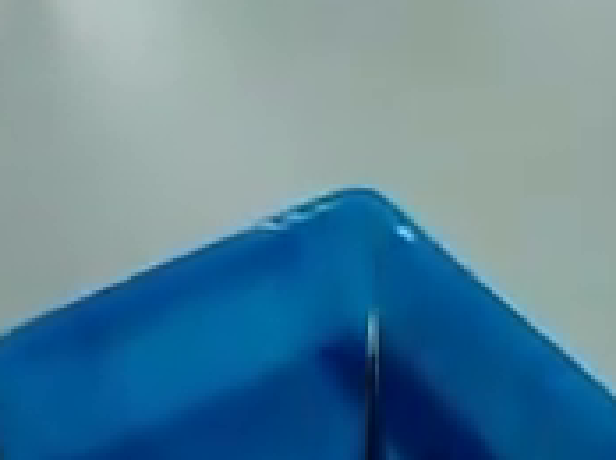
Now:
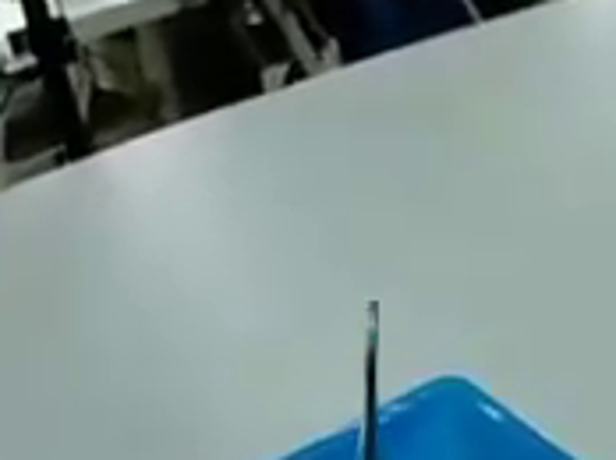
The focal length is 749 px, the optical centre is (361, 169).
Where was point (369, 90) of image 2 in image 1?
out of view
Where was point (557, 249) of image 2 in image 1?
[514, 82]
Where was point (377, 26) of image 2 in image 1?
out of view
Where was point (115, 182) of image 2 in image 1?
out of view
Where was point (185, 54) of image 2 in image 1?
out of view
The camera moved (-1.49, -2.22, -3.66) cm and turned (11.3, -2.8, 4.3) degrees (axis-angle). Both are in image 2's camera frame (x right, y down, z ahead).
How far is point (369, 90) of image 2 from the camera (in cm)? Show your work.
Match in image 1: out of view, so can't triangulate
Estimated depth ≈ 75.6 cm
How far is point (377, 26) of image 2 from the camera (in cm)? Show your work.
Match in image 1: out of view, so can't triangulate
Estimated depth ≈ 217.5 cm
